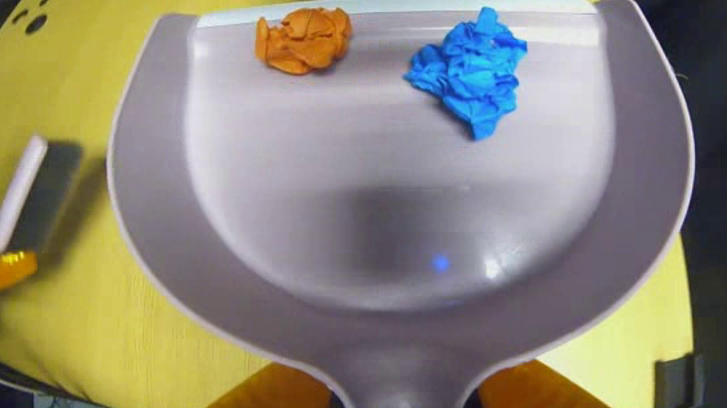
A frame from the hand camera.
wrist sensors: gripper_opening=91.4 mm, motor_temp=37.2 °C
[request] So how far away from us is the dustpan at pixel x=402, y=188 in this picture? Answer in inches. Round it. Leave out the unit.
[reply] 6
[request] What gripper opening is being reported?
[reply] 91.4 mm
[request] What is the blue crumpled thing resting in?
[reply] The grey dustpan
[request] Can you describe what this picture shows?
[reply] A grey dustpan holding an orange and a blue crumpled piece, which look like paper, is seen from above over a yellow surface.
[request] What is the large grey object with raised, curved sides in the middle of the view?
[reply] A dustpan
[request] If I'm looking through this camera, how far away is the surface at x=552, y=356? Answer in inches. Round it. Leave out the unit.
[reply] 13
